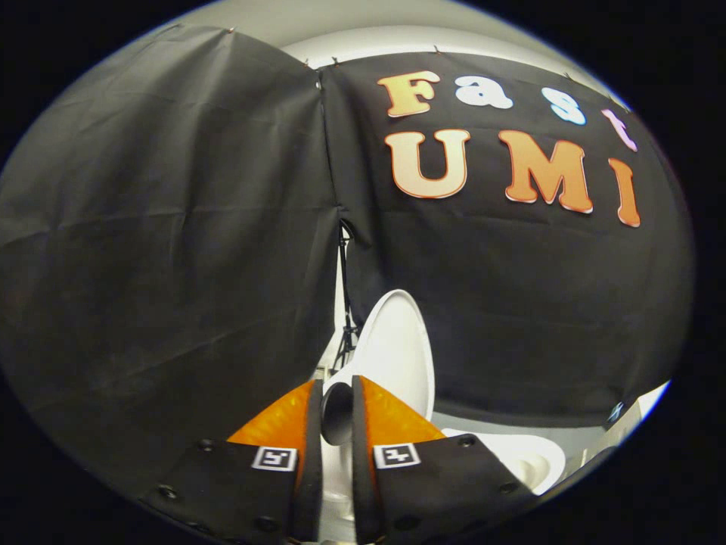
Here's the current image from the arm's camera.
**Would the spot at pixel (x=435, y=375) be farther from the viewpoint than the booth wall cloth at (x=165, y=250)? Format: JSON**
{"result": true}

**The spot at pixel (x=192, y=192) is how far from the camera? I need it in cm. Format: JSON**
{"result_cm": 53.6}

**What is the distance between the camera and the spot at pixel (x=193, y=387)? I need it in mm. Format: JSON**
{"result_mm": 511}

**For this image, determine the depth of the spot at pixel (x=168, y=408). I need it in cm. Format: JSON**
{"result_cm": 41.3}

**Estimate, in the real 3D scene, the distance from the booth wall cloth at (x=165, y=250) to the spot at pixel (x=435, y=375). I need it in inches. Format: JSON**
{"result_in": 52.0}

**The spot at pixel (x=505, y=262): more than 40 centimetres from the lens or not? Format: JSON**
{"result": true}

